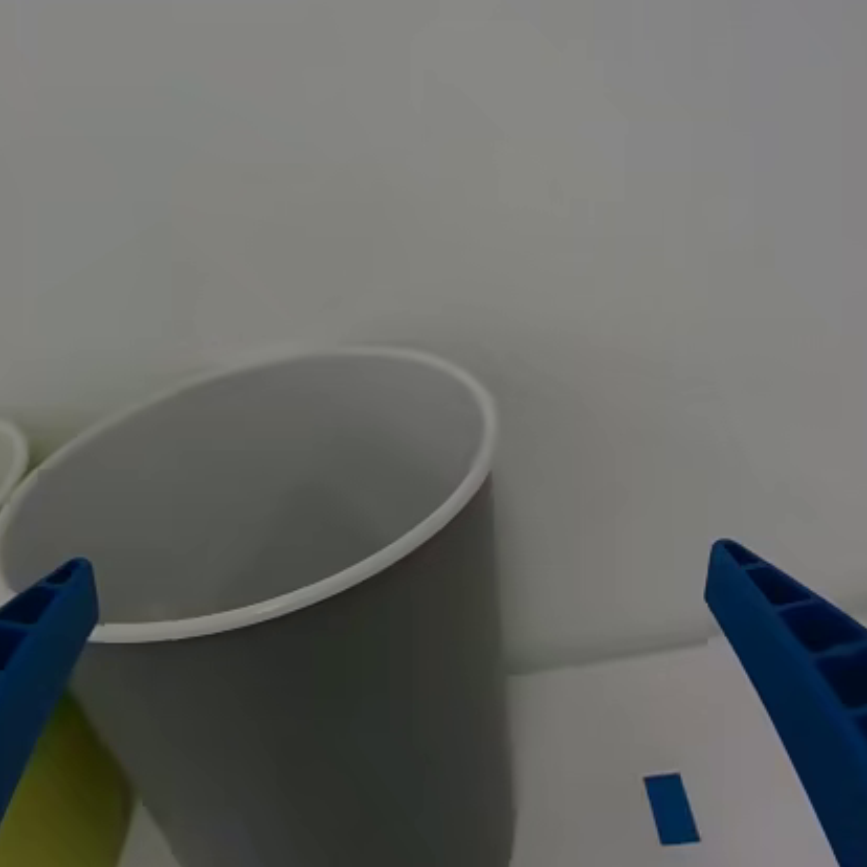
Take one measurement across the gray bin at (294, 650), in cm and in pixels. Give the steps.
True span ~ 16.6 cm
Opposite edges: (135, 785), (495, 540)
Apparent span = sqrt((495 - 135)**2 + (785 - 540)**2) = 435 px
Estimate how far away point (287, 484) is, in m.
0.446
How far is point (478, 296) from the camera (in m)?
0.423
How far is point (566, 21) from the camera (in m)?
0.372
